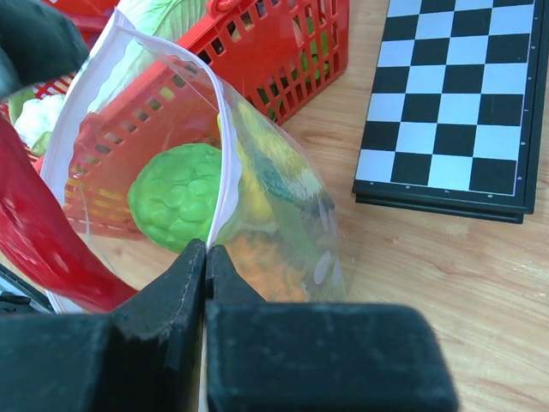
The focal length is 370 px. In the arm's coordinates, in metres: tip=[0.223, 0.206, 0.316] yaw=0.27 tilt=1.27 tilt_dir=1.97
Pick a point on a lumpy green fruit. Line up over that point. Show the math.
Lumpy green fruit: pixel (173, 189)
Going straight down, the gripper lands at: (329, 310)
Offset right in the picture ≈ -0.052 m
Offset up in the picture ≈ 0.057 m
Picture right, in the arm's axes = (cos(yaw), sin(yaw)) = (cos(0.27), sin(0.27)) = (0.964, 0.267)
Picture up, in the arm's axes = (-sin(yaw), cos(yaw)) = (-0.267, 0.964)
Move = offset right * picture right + offset up * picture up = -0.052 * (0.964, 0.267) + 0.057 * (-0.267, 0.964) = (-0.065, 0.041) m
Goal = tip + move = (0.223, 0.206) + (-0.065, 0.041) = (0.158, 0.247) m
Length of the move = sqrt((-0.065)^2 + 0.041^2) = 0.077 m
Lined up already (within 0.02 m)? 0.077 >= 0.02, so no
